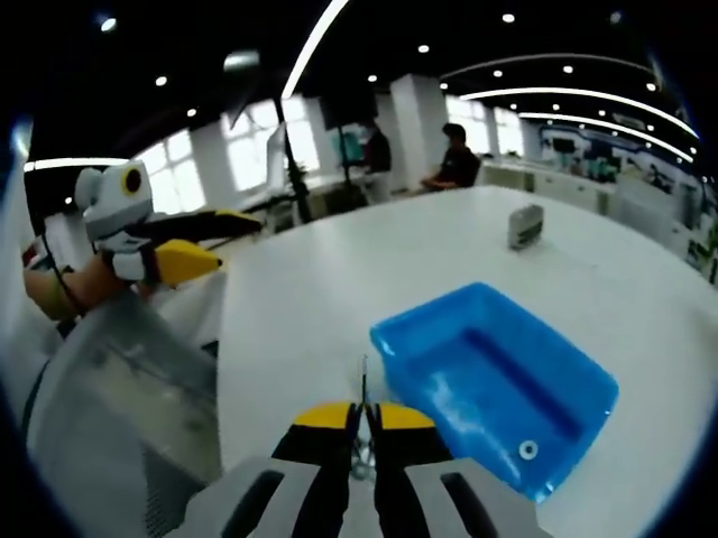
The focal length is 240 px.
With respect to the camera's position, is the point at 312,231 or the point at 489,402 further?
the point at 312,231

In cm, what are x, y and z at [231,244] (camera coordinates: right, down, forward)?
(-223.3, -73.5, 361.1)

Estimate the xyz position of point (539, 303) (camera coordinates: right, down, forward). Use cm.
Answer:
(22.5, 2.0, 24.1)

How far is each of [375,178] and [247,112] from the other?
292.5 cm

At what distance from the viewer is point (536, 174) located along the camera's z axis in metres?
1.809

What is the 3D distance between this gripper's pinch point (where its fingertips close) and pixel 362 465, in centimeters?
6.5

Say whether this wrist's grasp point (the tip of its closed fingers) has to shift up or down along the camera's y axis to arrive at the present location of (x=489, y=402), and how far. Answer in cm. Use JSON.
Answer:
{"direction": "down", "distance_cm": 3.0}

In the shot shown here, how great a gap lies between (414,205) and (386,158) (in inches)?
74.69

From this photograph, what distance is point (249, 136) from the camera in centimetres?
309.8

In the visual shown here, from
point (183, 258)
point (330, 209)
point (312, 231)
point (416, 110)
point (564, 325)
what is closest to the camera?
point (183, 258)

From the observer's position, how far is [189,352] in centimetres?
21.8

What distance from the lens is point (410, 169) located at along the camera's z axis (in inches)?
153.24

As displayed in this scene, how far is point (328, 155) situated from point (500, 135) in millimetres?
4478

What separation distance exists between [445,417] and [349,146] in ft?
6.202

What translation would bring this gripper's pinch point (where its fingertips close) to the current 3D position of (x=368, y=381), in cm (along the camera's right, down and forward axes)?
(0.2, 2.2, 7.6)

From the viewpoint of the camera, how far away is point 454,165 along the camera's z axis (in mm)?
1737

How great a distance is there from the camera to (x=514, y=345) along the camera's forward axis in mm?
175

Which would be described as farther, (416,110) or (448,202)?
(416,110)

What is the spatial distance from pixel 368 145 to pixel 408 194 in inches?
85.11

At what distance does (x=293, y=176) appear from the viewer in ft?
2.746

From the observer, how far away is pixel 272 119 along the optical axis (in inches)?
122.81

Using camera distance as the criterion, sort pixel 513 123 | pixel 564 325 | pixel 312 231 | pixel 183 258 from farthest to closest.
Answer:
pixel 513 123 > pixel 312 231 > pixel 564 325 > pixel 183 258

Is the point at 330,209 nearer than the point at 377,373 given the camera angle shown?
No

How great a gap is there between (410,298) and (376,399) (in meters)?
0.149

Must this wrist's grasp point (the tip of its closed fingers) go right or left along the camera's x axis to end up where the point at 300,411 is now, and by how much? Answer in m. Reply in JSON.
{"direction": "left", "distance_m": 0.057}

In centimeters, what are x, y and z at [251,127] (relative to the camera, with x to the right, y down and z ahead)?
(-186.2, -272.4, 304.1)

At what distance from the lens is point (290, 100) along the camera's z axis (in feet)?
10.061
